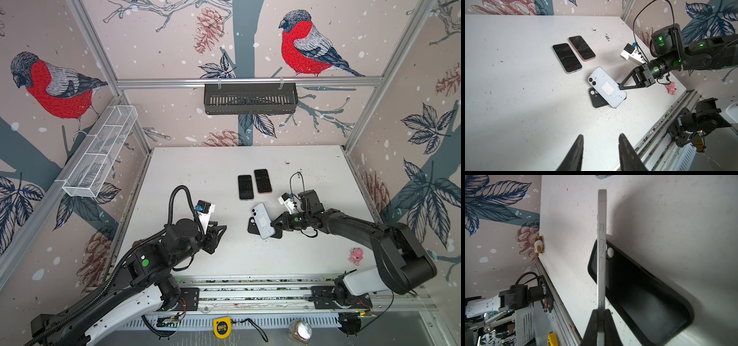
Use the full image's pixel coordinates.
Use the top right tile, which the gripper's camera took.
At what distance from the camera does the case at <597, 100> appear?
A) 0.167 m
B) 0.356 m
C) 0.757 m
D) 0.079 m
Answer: B
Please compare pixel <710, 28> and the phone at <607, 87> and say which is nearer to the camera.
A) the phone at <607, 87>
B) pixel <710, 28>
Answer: A
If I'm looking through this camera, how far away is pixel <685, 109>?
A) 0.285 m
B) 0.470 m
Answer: B
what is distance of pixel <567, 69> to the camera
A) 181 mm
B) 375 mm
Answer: B
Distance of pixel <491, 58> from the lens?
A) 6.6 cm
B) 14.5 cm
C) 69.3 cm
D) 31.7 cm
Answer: D
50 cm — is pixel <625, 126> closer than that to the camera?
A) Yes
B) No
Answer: A
